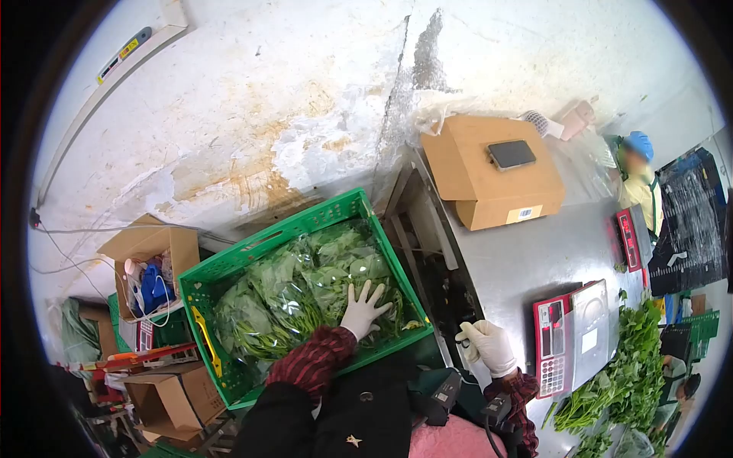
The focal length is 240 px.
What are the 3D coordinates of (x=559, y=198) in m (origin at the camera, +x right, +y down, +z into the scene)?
(0.535, -0.131, 0.579)

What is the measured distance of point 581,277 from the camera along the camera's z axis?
61.0cm

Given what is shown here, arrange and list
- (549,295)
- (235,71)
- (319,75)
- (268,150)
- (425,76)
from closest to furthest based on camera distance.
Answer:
(235,71) → (319,75) → (425,76) → (268,150) → (549,295)

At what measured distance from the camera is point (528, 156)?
0.528 metres

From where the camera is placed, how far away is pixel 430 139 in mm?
544

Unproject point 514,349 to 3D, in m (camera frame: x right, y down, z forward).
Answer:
(0.364, 0.311, 0.549)

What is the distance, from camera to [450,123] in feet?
1.751

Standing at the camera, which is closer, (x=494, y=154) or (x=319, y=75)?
(x=319, y=75)

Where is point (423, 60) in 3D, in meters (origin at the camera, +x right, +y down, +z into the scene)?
(0.073, -0.362, 0.365)

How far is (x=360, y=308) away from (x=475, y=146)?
1.653 ft

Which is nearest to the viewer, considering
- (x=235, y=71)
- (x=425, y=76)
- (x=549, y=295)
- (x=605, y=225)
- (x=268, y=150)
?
(x=235, y=71)

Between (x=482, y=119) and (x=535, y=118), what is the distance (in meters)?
0.293

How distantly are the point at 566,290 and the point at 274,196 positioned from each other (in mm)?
1019

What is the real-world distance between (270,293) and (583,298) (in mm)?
898

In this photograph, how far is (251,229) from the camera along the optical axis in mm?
879

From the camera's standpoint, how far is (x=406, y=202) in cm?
120.6

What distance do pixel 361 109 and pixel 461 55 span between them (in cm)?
26.1

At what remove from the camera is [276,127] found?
1.387 ft

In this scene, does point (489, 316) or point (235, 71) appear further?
point (489, 316)

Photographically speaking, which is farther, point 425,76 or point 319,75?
point 425,76

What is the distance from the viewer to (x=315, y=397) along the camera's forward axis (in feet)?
1.120

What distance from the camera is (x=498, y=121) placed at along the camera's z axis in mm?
560

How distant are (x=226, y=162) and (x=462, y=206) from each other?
586mm
